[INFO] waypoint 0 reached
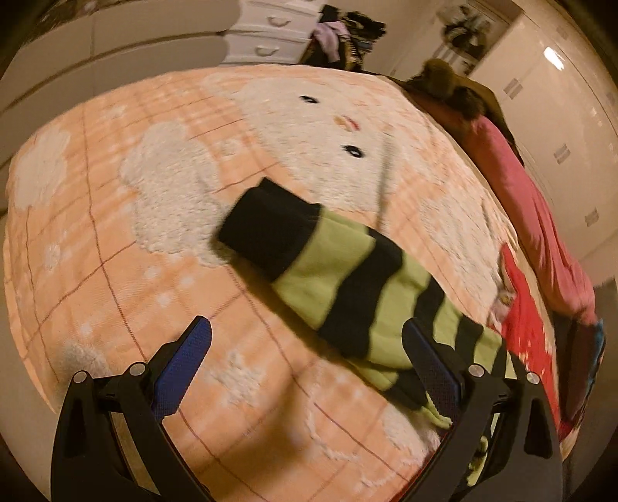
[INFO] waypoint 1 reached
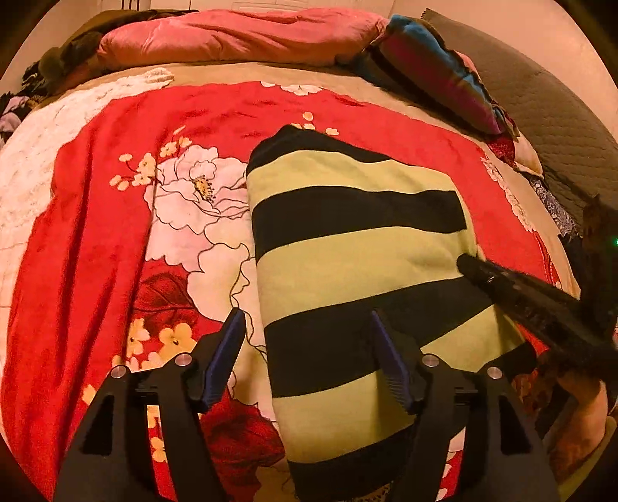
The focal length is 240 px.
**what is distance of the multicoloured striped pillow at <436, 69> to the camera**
425 mm

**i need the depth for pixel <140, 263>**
155 mm

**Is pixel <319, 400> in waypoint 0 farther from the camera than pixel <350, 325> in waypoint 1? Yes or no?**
yes

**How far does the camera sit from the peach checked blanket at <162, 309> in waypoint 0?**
126 mm

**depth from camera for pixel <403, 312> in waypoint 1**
116 mm

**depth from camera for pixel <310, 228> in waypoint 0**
152 mm

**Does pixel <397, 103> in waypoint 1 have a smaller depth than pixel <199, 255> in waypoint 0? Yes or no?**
no

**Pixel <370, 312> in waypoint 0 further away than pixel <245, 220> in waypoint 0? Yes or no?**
yes

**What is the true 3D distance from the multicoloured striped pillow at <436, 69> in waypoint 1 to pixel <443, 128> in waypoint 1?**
179 mm

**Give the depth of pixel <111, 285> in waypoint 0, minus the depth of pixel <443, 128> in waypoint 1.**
-391 mm

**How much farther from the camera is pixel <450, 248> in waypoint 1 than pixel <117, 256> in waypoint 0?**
34 mm

